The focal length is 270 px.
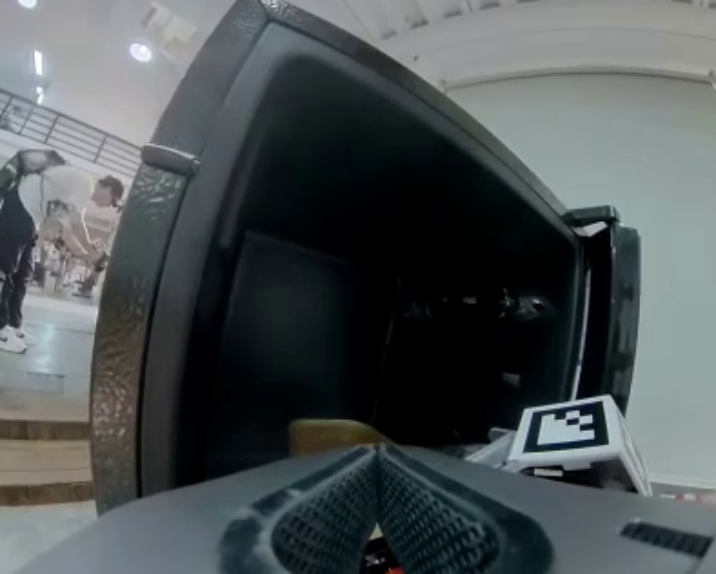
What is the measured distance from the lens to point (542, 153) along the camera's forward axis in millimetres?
1415

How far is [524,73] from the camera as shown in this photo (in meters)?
1.570

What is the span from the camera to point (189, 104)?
4.04 inches

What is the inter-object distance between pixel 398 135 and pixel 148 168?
0.165 meters

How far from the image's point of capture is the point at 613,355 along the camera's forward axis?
241 mm

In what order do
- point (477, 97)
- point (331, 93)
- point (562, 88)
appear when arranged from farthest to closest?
point (477, 97) > point (562, 88) > point (331, 93)

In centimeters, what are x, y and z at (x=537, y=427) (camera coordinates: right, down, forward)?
(12.0, 9.4, 14.9)

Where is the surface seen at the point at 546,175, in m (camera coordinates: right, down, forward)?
(1.098, -0.688, 1.380)

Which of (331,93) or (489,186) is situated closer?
(331,93)

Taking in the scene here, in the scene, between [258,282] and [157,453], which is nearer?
[157,453]

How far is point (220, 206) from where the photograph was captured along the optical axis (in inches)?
4.54

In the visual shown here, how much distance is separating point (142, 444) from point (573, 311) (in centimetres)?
42.0

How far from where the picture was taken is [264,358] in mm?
453

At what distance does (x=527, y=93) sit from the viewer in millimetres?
1552

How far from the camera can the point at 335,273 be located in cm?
52.0

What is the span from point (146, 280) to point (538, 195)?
1.045ft

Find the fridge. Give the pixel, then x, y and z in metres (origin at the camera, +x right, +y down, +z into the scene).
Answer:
(269, 326), at (-0.151, 0.065, 0.459)

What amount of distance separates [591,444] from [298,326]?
0.442m

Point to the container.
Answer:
(331, 438)
